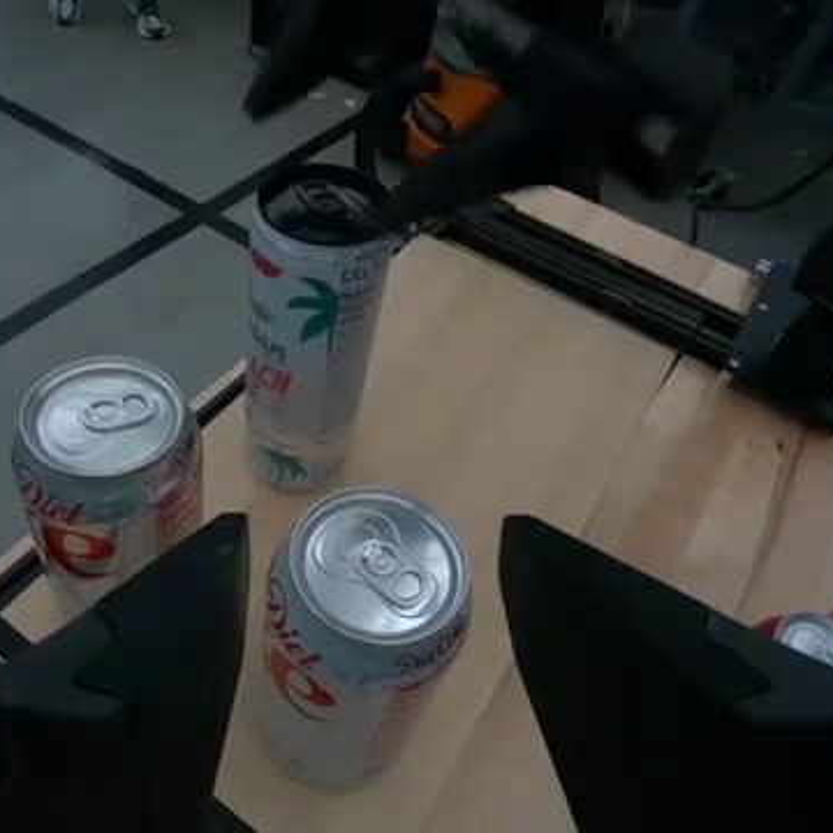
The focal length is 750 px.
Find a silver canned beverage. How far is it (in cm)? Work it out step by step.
Pixel: (366, 623)
Endpoints: (265, 629), (458, 649)
Span in the image = √((458 - 265)² + (649 - 629)²) = 194 px
Actual span ≈ 5.9 cm
Depth = focal length × actual span / span in the image = 750 × 5.9 / 194 = 22.8 cm
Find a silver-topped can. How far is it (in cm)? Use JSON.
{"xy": [320, 251], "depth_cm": 26.7}
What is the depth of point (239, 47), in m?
3.008
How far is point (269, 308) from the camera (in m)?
0.283
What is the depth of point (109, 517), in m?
0.243
